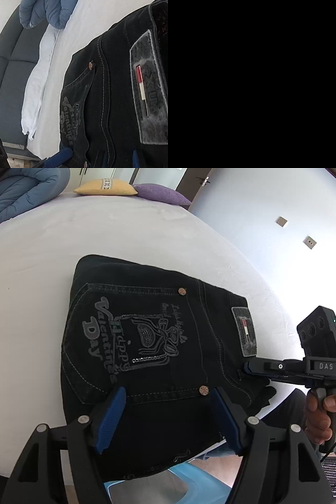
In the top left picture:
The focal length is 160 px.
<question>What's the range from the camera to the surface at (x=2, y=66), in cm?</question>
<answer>about 175.8 cm</answer>
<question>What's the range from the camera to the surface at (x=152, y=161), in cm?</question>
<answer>about 9.8 cm</answer>
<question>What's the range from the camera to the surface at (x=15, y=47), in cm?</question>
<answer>about 187.5 cm</answer>
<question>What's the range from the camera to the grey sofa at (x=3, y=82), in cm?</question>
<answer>about 171.8 cm</answer>
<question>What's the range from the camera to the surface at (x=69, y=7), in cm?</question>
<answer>about 104.0 cm</answer>
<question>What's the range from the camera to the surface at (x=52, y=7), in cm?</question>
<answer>about 106.6 cm</answer>
